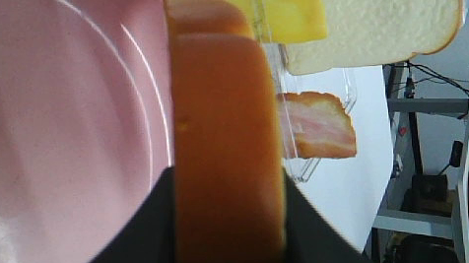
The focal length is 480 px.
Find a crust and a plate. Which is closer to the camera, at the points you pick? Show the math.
Crust: at (223, 144), depth ≈ 8.0 cm
Plate: at (25, 104), depth ≈ 19.6 cm
Depths: 8.0 < 19.6
Closer: crust
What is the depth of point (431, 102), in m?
2.922
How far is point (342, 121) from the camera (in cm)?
27.4
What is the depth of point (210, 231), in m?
0.078
